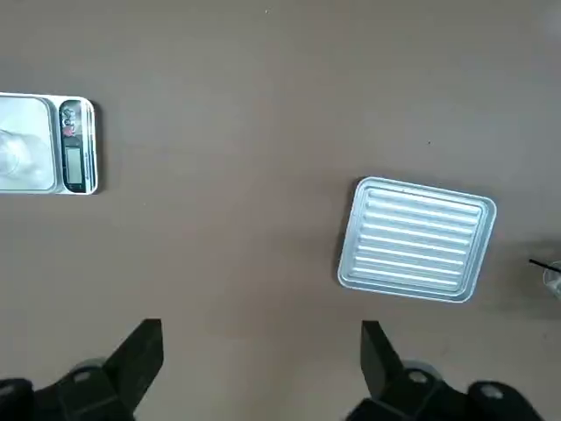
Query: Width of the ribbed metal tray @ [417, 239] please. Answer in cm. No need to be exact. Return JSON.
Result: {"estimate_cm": 26}
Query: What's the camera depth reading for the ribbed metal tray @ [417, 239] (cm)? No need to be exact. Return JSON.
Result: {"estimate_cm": 60}
